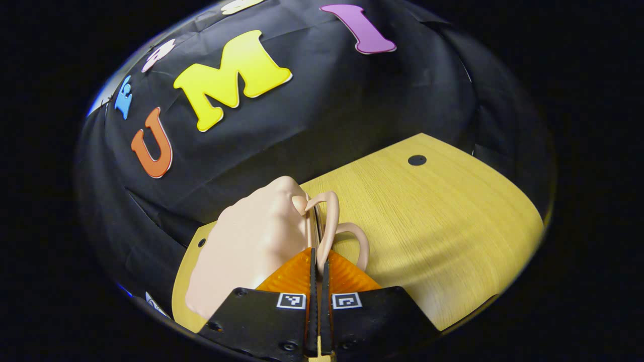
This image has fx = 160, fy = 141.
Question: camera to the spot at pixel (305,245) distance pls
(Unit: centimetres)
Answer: 15.2 centimetres

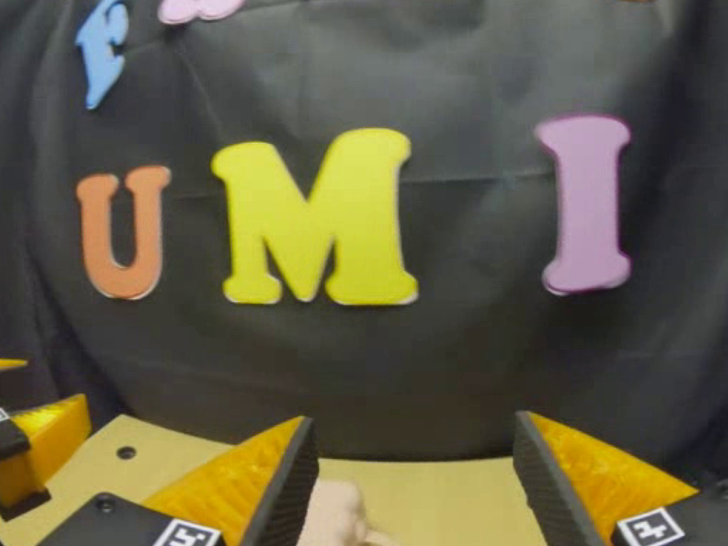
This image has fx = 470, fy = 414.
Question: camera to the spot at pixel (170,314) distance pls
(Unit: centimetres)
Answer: 92.4 centimetres

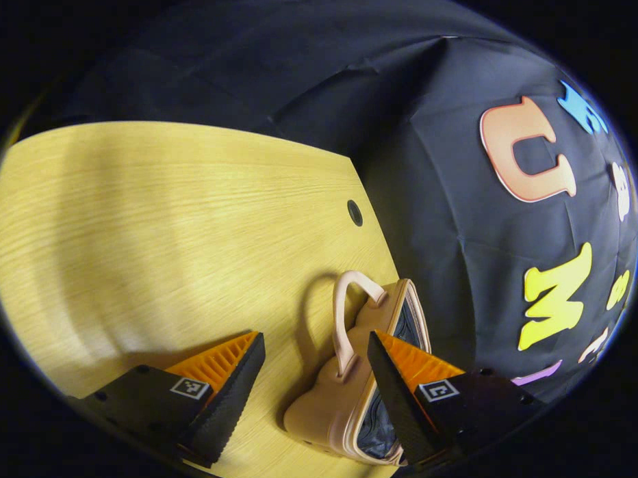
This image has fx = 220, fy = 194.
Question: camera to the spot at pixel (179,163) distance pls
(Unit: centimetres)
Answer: 11.9 centimetres

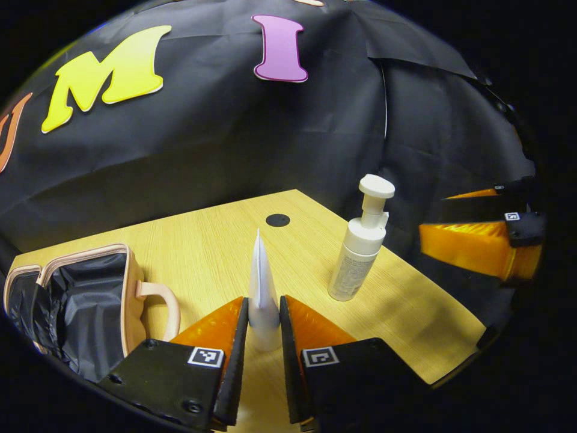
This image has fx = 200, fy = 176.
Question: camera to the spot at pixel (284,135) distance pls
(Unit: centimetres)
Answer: 44.9 centimetres

